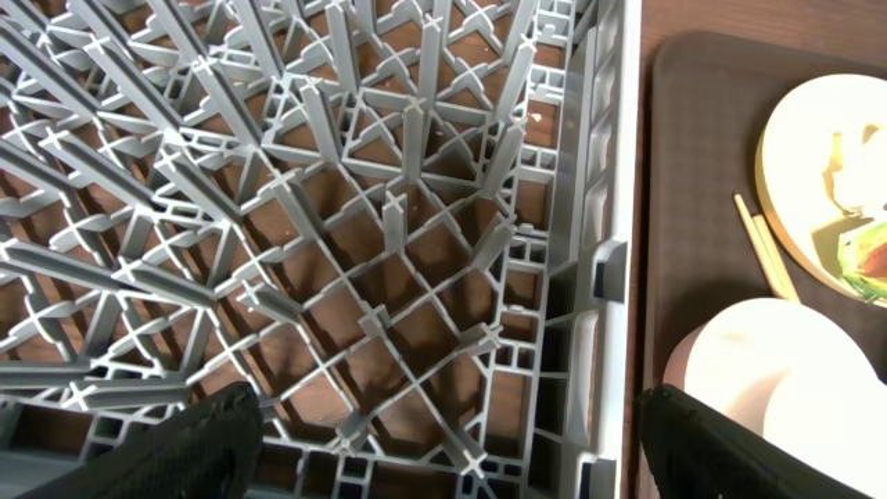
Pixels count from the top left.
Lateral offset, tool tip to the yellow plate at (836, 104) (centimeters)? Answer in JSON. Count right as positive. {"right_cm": 30.0}
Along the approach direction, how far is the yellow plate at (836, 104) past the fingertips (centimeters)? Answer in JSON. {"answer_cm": 28.8}
